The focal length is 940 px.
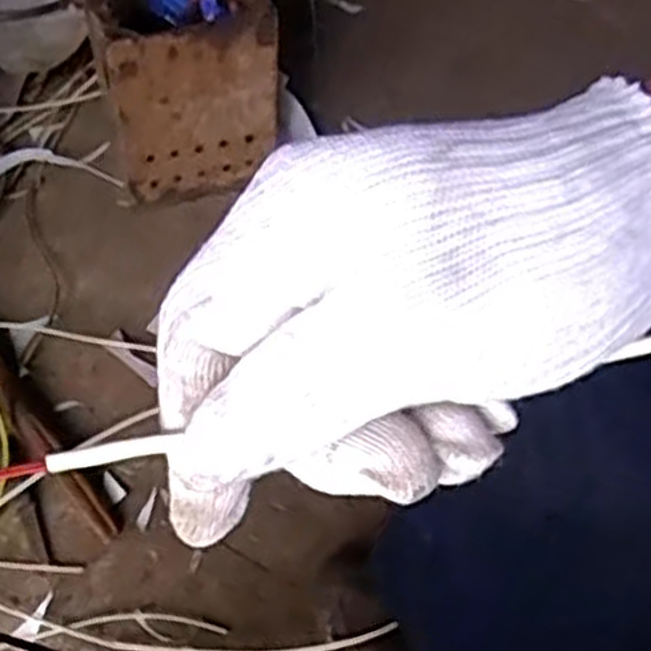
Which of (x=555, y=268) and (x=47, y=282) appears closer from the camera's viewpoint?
(x=555, y=268)

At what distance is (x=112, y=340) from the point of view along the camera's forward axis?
1.052 metres

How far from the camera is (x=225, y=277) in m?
0.221

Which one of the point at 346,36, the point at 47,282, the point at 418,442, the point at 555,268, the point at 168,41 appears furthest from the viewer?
the point at 346,36

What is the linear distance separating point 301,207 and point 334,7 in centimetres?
128.0

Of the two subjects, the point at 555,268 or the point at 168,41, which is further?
the point at 168,41

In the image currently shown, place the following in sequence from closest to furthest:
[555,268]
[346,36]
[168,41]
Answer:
[555,268], [168,41], [346,36]

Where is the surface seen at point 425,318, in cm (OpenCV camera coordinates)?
(2.1, -0.1, 20.4)

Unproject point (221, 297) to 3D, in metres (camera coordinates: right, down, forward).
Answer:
(-0.025, -0.006, 0.222)

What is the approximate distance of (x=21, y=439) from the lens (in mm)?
956

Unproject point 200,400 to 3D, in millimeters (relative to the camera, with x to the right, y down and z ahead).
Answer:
(-30, 18, 226)

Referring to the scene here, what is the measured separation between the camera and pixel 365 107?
1267 mm

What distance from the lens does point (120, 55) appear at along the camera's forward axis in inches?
39.78

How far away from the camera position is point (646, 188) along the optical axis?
210 mm

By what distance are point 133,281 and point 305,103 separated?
334mm

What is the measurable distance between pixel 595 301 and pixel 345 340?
0.052 metres

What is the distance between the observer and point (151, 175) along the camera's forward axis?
1.135m

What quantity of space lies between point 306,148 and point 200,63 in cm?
85.1

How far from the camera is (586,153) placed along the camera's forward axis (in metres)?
0.211

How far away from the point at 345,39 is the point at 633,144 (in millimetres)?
1190

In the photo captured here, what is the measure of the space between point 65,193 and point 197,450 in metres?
1.032

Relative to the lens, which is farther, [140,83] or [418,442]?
[140,83]

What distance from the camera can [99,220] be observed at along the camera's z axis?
116.3cm
